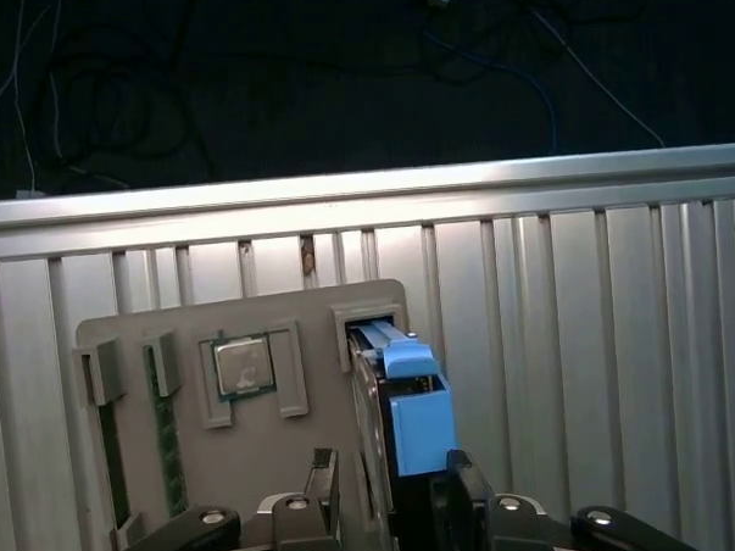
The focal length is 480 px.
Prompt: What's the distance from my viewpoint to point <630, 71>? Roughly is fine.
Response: roughly 1186 millimetres

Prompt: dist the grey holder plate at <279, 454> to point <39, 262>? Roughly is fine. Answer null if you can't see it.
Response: roughly 194 millimetres

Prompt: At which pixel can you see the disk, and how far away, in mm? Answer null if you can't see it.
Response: <394, 405>, 156 millimetres

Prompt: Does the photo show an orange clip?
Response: no

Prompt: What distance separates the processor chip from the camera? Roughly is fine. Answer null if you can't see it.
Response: roughly 293 millimetres

